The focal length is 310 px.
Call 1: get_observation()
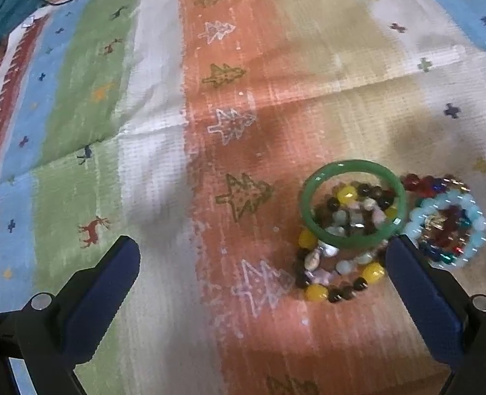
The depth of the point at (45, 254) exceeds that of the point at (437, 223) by 6.2 cm.
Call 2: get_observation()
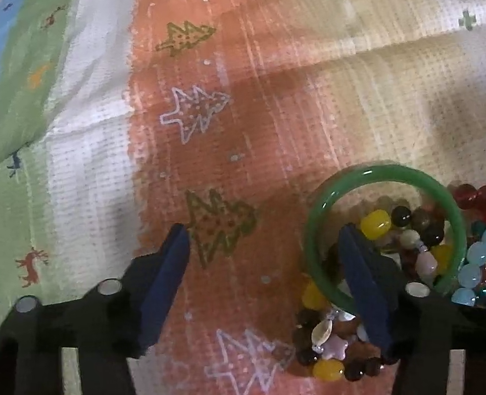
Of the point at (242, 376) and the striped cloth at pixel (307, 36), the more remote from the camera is the striped cloth at pixel (307, 36).
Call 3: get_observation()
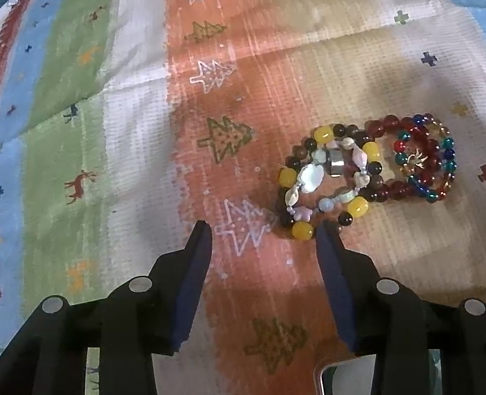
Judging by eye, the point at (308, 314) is 18.3 cm from the camera.
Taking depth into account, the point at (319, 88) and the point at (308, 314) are 16.8 cm apart.
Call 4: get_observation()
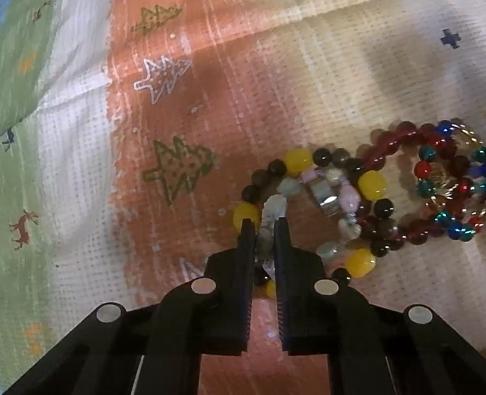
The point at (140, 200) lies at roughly 16.3 cm from the camera.
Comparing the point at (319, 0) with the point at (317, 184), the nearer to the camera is the point at (317, 184).
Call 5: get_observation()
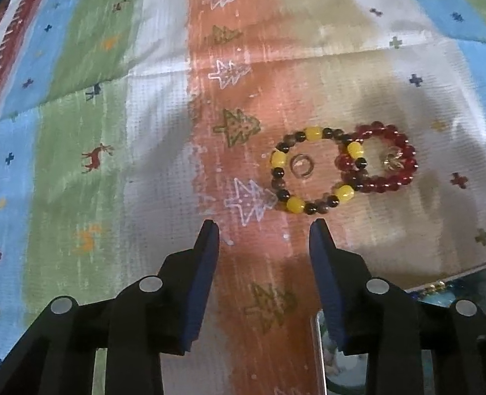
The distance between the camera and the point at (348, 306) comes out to 7.5 cm.
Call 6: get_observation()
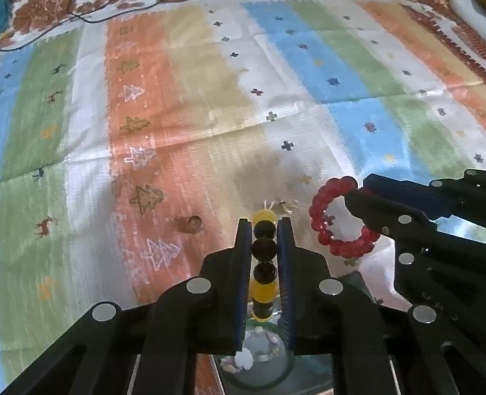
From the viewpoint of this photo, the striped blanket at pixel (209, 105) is 42.5 cm away.
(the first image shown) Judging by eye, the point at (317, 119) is 23.5 cm from the camera.
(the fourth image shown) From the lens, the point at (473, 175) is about 13.0 cm away.
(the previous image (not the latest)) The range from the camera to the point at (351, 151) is 23.2 cm.
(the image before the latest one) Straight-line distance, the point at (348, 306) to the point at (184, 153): 20.3 cm.
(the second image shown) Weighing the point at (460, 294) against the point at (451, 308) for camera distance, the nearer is the point at (451, 308).
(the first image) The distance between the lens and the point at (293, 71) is 25.7 cm.
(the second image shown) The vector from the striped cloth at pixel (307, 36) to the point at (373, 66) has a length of 4.4 cm.
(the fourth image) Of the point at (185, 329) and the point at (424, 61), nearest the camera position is the point at (185, 329).
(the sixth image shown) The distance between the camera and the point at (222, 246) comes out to 32.3 cm.
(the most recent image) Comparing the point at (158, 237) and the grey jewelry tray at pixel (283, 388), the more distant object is the point at (158, 237).
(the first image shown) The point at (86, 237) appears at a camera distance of 24.1 cm.
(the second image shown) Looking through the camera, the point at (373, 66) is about 14.6 cm away.
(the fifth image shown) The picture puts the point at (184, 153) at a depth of 25.1 cm.
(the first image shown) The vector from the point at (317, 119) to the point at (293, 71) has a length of 5.7 cm.
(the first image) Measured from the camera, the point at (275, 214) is 21.6 cm away.
